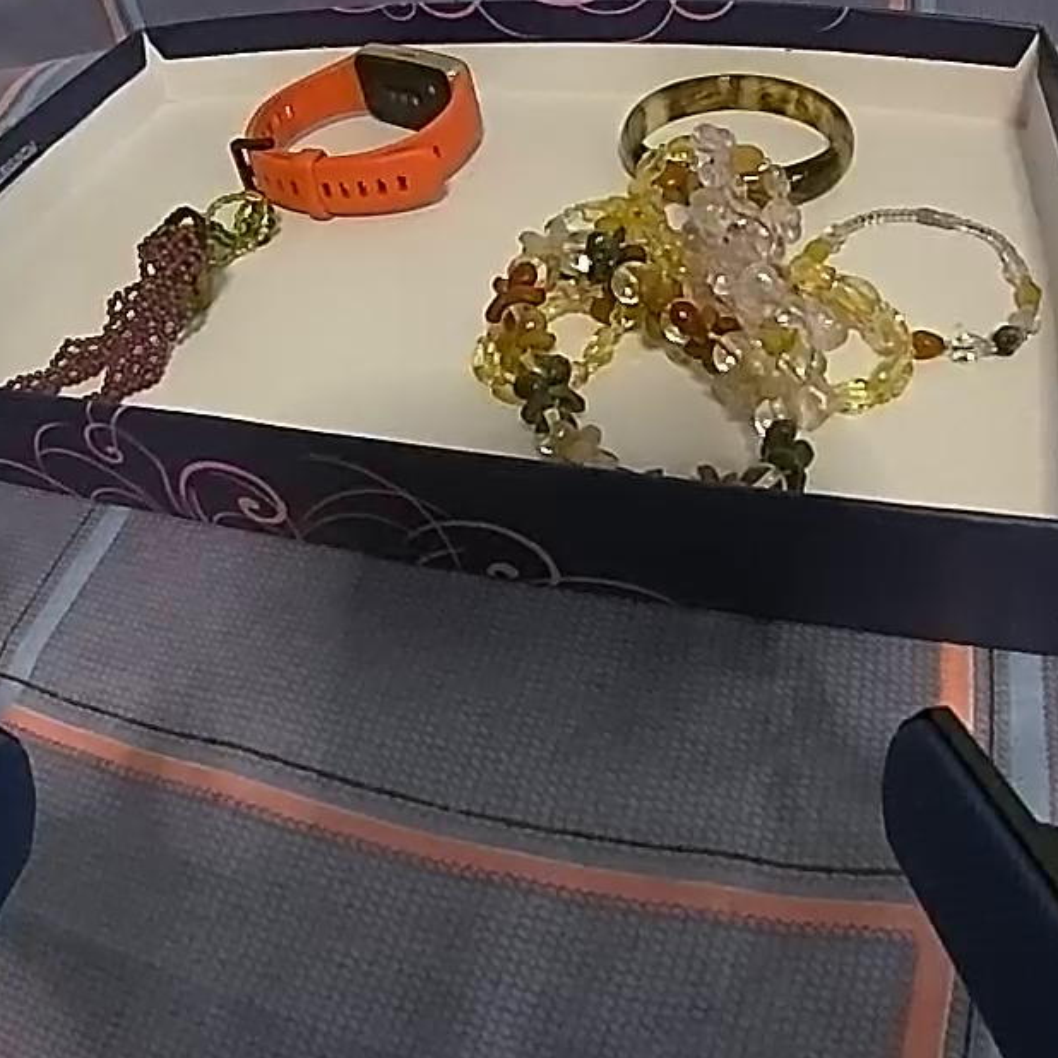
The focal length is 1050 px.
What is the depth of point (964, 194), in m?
0.237
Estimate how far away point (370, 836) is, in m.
0.148
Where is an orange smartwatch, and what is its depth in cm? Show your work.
Position in the image: (423, 91)
Edge pixels: (231, 151), (480, 114)
Span in the image = sqrt((480 - 231)^2 + (151 - 114)^2) = 252 px
True span: about 6.9 cm
Distance = focal length * true span / span in the image = 1050 * 6.9 / 252 = 28.8 cm
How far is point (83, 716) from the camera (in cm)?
17.2
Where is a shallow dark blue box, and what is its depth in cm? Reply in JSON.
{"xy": [851, 564], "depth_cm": 14.6}
